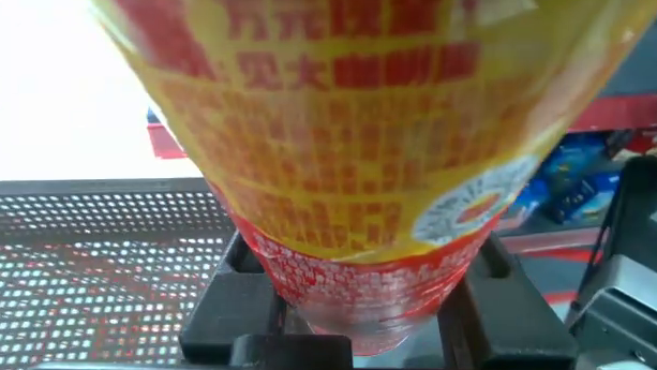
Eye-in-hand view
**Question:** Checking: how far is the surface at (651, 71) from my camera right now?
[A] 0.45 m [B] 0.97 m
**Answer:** A

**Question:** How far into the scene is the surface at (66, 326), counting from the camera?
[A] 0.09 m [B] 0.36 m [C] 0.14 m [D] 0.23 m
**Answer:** B

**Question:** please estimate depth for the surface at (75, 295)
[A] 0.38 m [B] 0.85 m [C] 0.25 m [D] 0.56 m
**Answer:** A

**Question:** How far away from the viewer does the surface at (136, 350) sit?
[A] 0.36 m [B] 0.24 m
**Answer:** A

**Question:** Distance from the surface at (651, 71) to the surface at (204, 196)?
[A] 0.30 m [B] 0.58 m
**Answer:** B

